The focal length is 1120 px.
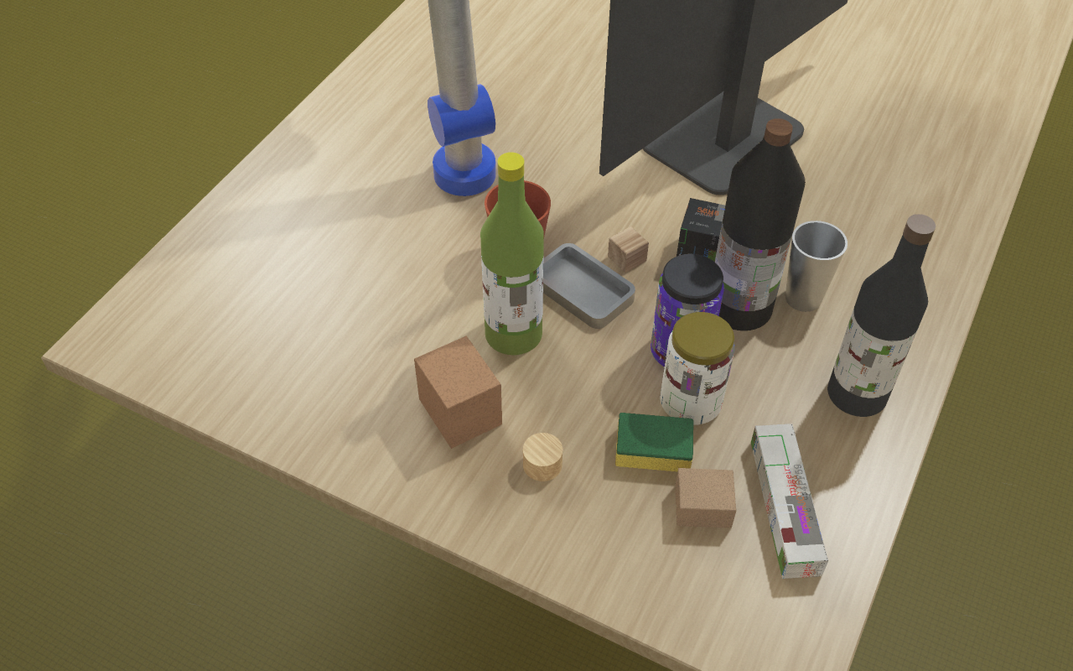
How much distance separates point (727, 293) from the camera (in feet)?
4.773

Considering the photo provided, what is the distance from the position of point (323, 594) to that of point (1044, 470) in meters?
1.424

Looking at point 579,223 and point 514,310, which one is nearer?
point 514,310

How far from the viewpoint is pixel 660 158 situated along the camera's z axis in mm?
1699

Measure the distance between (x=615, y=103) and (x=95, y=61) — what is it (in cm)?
211.5

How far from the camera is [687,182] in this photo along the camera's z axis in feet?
5.505

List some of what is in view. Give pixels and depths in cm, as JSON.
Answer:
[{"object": "cube", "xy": [628, 249], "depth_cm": 153.5}]

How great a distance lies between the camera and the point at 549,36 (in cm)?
190.6

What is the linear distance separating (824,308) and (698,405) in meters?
0.280

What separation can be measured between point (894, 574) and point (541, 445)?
3.430 ft

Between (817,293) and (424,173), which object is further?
(424,173)

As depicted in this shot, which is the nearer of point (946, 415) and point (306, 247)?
point (306, 247)

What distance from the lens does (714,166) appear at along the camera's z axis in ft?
5.530

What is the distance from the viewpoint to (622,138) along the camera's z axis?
1.505 meters

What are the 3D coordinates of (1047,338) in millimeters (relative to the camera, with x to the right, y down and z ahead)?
(1113, 6, 2449)

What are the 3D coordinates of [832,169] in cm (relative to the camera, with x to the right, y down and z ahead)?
(44.8, -25.1, 169.8)

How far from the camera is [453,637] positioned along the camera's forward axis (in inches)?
78.89

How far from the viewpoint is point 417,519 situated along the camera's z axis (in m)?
1.311
